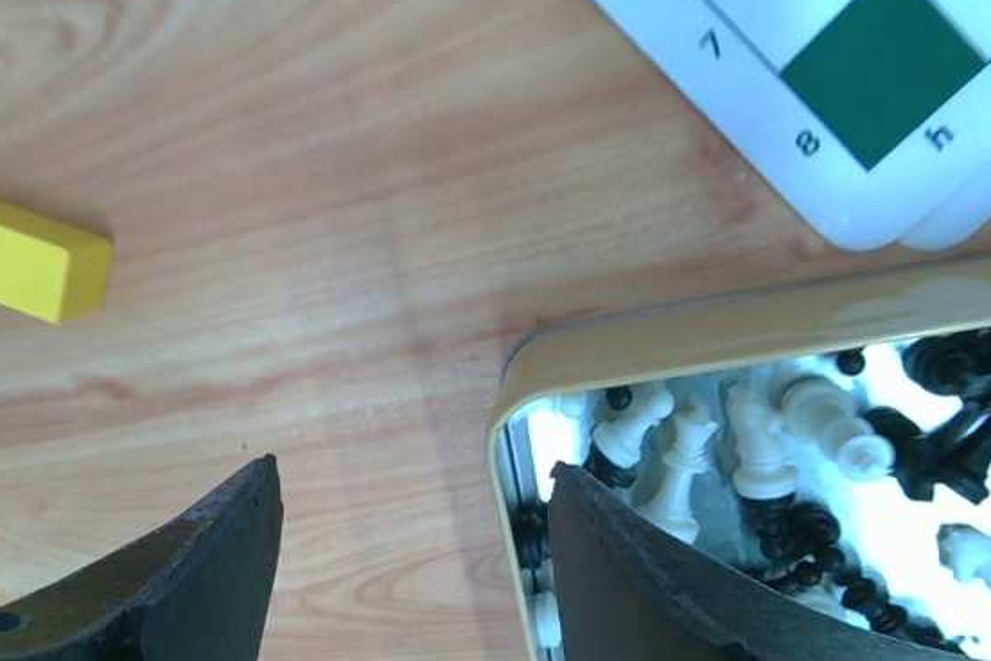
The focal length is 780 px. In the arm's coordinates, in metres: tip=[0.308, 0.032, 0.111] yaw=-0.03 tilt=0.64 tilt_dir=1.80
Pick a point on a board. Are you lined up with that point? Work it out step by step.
Board: pixel (896, 70)
Going straight down, the gripper lands at: (475, 354)
Gap right in the picture ≈ 0.110 m
Gap up in the picture ≈ 0.083 m
Picture right, in the arm's axes = (cos(yaw), sin(yaw)) = (cos(-0.03), sin(-0.03)) = (1.000, -0.030)
Picture up, in the arm's axes = (-sin(yaw), cos(yaw)) = (0.030, 1.000)
Move = gap right · picture right + gap up · picture up = 0.110 · (1.000, -0.030) + 0.083 · (0.030, 1.000) = (0.112, 0.080) m
Target = tip + move = (0.308, 0.032) + (0.112, 0.080) = (0.420, 0.112) m
Length of the move = √(0.112² + 0.080²) = 0.138 m
Lined up (within 0.02 m)? 0.138 ≥ 0.02, so no
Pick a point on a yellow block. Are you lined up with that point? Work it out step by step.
Yellow block: pixel (18, 259)
Going straight down, the gripper lands at: (475, 354)
Gap right in the picture ≈ -0.137 m
Gap up in the picture ≈ 0.028 m
Picture right, in the arm's axes = (cos(yaw), sin(yaw)) = (cos(-0.03), sin(-0.03)) = (1.000, -0.030)
Picture up, in the arm's axes = (-sin(yaw), cos(yaw)) = (0.030, 1.000)
Move = gap right · picture right + gap up · picture up = -0.137 · (1.000, -0.030) + 0.028 · (0.030, 1.000) = (-0.136, 0.032) m
Target = tip + move = (0.308, 0.032) + (-0.136, 0.032) = (0.172, 0.064) m
Length of the move = √((-0.136)² + 0.032²) = 0.140 m
Lined up (within 0.02 m)? 0.140 ≥ 0.02, so no
